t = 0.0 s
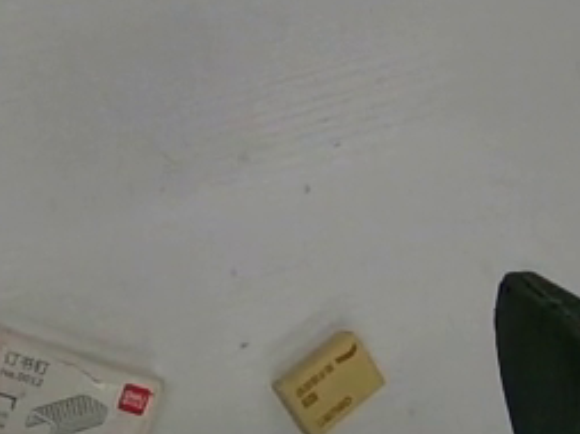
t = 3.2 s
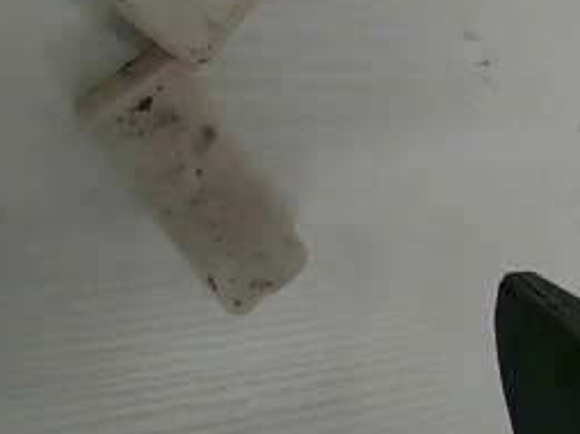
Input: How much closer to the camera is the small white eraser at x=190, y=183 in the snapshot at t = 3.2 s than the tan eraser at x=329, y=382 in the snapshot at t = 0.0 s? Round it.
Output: 14 cm.
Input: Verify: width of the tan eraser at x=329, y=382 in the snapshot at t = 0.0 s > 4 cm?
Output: No.
